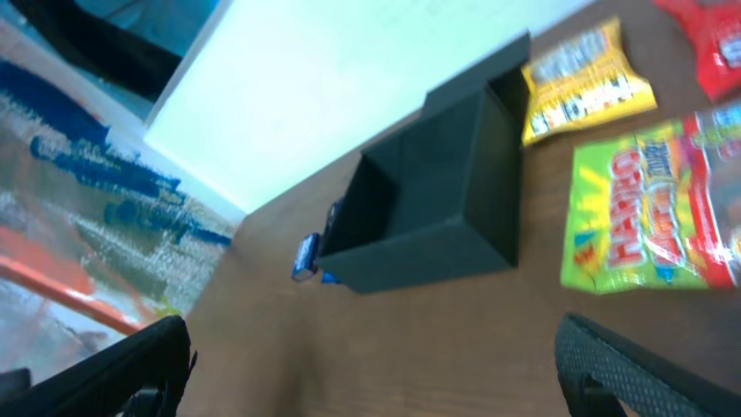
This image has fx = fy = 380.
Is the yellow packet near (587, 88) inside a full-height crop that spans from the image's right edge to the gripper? yes
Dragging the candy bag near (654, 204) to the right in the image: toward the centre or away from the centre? away from the centre
